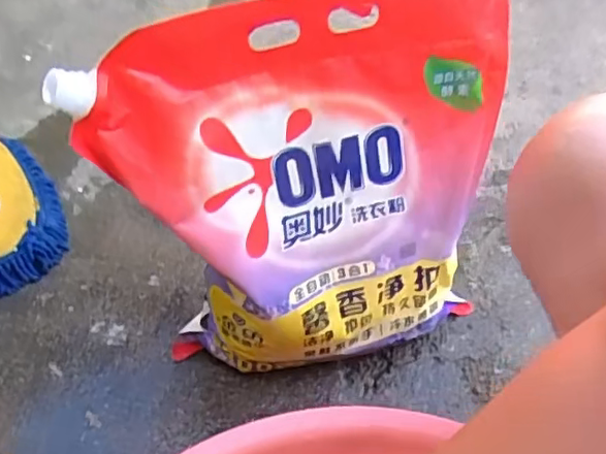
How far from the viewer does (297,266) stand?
1.801 feet

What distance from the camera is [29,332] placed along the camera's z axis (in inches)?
26.16

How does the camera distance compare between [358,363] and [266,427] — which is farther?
[358,363]

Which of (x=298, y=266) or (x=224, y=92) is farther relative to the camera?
(x=298, y=266)

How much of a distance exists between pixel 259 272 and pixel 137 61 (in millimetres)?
196

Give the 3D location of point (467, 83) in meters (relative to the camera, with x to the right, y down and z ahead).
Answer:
(0.129, -0.113, 0.489)

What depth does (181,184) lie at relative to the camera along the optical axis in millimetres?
486

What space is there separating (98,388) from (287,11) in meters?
0.42

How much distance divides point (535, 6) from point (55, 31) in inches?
34.10

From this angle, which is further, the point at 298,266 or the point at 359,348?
the point at 359,348

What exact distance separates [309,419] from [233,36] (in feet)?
0.95

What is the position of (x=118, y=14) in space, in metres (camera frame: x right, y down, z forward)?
(-0.326, -0.374, 1.118)

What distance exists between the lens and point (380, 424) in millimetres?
479

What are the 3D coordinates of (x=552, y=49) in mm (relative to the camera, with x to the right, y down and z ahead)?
(438, -312, 1084)

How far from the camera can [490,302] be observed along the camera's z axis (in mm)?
724

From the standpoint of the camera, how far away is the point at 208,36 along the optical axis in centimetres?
43.2

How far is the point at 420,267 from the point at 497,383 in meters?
0.17

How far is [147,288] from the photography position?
0.72 metres

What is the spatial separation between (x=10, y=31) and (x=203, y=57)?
748 millimetres

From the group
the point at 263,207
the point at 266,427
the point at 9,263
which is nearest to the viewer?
the point at 266,427

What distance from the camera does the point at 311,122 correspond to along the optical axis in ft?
1.62

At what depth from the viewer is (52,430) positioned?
1.977 feet

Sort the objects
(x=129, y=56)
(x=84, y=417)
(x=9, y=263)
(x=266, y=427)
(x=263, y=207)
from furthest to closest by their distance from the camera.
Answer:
1. (x=9, y=263)
2. (x=84, y=417)
3. (x=263, y=207)
4. (x=266, y=427)
5. (x=129, y=56)
